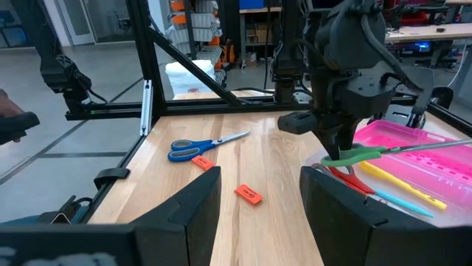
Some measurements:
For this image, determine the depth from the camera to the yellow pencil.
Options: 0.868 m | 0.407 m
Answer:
0.407 m
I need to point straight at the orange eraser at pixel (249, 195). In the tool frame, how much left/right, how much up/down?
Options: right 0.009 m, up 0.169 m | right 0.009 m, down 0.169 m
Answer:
right 0.009 m, down 0.169 m
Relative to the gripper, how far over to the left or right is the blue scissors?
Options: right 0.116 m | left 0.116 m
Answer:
left 0.116 m
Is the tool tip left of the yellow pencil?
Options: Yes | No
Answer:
Yes
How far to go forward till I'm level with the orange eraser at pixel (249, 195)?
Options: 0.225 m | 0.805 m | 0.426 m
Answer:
0.225 m
